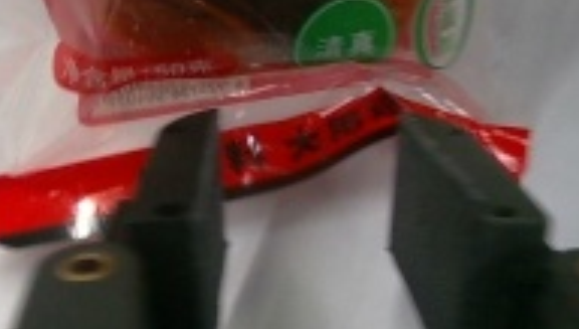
Question: Depth reading at point <514, 140>? Roughly is fine.
Answer: 5 inches

Question: Please tell me the depth of point <110, 37> as seen from the camera. Roughly is fine.
Answer: 5 inches

Question: Which would the camera see as farther away: point <333, 161> or point <64, 128>?
Answer: point <333, 161>

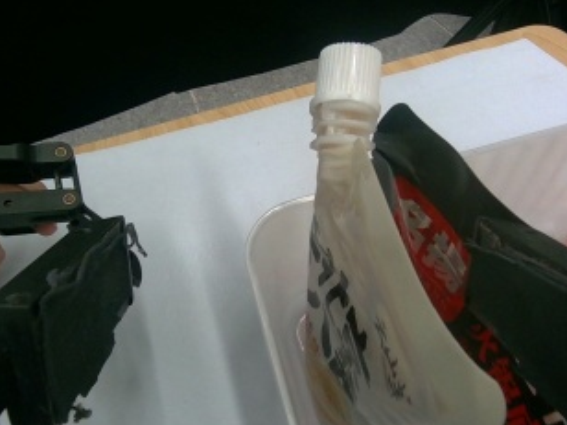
Question: Depth reading at point <135, 151>? Roughly is fine.
Answer: 13 inches

Question: Please tell me the depth of point <43, 206> as seen from the camera. Roughly is fine.
Answer: 6 inches

Question: Which would the camera see as farther away: point <203, 148> or point <256, 32>?
Answer: point <256, 32>

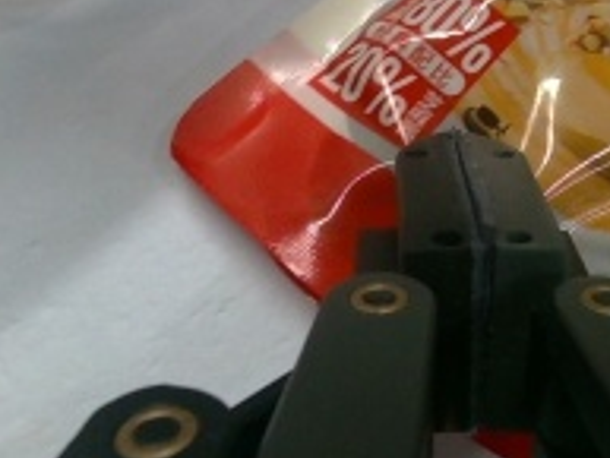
Question: Depth reading at point <260, 380>? Roughly is fine.
Answer: 4 inches

Question: Please tell me the depth of point <346, 45> as seen from the camera. Roughly is fine.
Answer: 4 inches

Question: Which would the camera see as farther away: point <137, 285> or point <510, 399>?
Answer: point <137, 285>

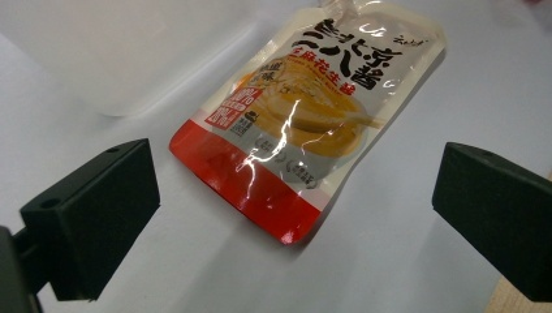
Question: Depth reading at point <152, 73>? Roughly is fine.
Answer: 6 inches

Question: Please tell me the depth of point <250, 168> as seen from the camera. Roughly is fine.
Answer: 5 inches

Question: Which would the camera see as farther away: point <419, 238> or point <509, 200>?
Answer: point <419, 238>

